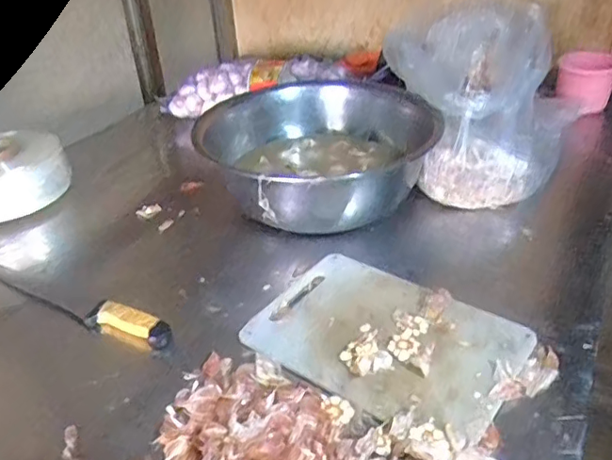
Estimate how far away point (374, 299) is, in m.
0.755
